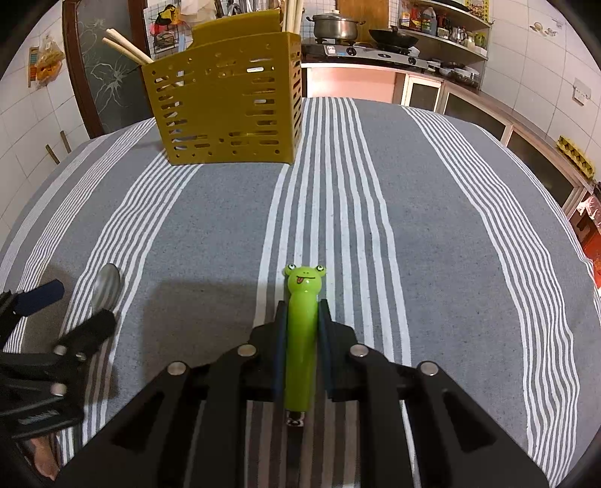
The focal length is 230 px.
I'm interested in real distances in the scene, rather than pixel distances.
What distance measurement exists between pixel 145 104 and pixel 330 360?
1.757 meters

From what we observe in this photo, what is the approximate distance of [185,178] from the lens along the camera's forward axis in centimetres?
20.9

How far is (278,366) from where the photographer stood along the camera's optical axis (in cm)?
7.1

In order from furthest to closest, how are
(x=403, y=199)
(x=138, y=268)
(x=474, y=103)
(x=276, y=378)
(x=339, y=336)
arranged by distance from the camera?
(x=474, y=103)
(x=403, y=199)
(x=138, y=268)
(x=339, y=336)
(x=276, y=378)

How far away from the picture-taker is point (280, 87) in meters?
0.159

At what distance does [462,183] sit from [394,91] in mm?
1255

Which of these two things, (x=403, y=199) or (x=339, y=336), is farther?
(x=403, y=199)

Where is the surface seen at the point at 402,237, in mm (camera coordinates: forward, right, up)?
(152, 71, 6)

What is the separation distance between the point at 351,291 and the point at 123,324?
151 millimetres

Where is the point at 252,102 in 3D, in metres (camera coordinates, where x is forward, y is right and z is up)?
(0.172, -0.043, 0.127)

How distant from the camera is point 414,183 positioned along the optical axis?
0.190m

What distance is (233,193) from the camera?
0.187 metres

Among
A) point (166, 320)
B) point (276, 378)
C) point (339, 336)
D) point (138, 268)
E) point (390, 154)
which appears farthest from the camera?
point (390, 154)

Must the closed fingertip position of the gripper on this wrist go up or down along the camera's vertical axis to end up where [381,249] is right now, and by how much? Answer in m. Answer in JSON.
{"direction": "up", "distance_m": 0.035}

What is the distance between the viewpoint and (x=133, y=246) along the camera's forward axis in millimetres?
155

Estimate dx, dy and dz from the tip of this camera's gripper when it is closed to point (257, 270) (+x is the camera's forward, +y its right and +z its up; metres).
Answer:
(0.011, -0.028, 0.022)

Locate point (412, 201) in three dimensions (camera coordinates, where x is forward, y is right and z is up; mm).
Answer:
(174, 93, 38)

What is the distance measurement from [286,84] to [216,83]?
63mm

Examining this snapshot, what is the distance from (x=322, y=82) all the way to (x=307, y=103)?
0.823m

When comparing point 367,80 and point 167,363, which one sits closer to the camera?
point 167,363

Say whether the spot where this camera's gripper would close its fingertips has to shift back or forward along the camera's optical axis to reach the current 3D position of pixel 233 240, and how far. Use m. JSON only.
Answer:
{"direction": "forward", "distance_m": 0.026}

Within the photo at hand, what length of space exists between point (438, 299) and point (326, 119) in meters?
0.265

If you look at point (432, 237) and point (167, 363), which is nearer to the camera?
point (167, 363)

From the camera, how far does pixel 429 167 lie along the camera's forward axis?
20.8 cm

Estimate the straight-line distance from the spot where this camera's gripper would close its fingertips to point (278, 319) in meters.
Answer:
0.033

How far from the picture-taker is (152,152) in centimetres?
25.5

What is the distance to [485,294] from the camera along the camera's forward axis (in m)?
0.118
